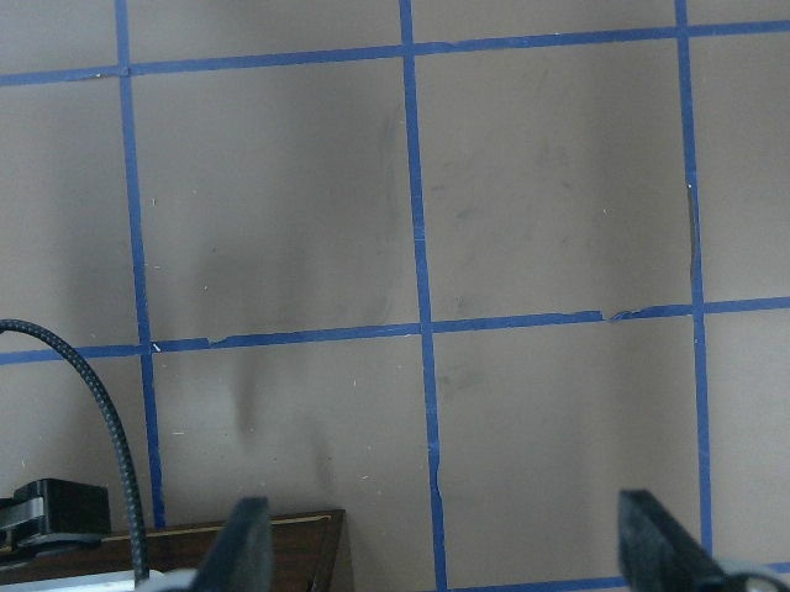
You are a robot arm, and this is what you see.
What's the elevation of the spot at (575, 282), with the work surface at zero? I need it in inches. It's 0.0 inches up.
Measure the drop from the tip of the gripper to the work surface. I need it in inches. The tips are 13.3 inches up.
